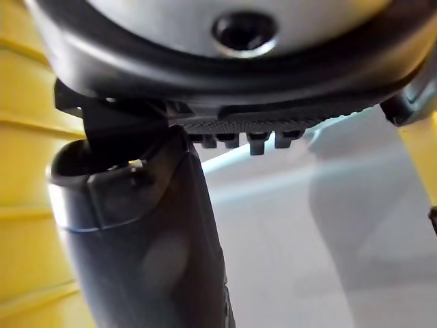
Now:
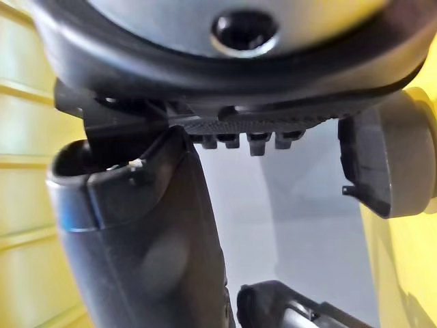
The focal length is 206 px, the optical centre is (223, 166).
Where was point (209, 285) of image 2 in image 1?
on the gripper
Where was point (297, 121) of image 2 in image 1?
on the gripper
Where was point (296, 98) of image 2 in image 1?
on the gripper
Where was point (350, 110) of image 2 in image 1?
on the gripper
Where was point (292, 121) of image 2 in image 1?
on the gripper
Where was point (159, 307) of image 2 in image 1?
on the gripper
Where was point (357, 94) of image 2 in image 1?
on the gripper
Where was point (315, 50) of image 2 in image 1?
on the gripper
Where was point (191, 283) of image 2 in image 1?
on the gripper
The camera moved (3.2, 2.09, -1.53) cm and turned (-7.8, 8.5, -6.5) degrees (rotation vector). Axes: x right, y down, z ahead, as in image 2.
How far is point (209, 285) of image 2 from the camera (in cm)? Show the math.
Match in image 1: it moves with the camera, so can't triangulate
Estimated depth: about 7.6 cm
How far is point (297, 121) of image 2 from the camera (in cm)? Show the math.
Match in image 1: it moves with the camera, so can't triangulate
Estimated depth: about 7.9 cm
